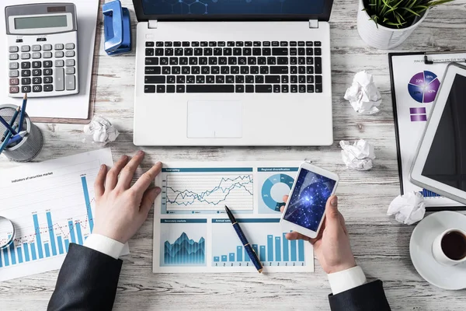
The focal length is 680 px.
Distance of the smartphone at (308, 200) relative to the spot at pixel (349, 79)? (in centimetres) approximately 25.4 cm
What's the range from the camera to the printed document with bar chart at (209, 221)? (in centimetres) approximately 126.3 cm
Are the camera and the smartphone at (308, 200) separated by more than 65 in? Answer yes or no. no
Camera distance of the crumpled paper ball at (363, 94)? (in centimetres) approximately 125.3 cm
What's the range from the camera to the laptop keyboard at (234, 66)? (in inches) approximately 50.3 in
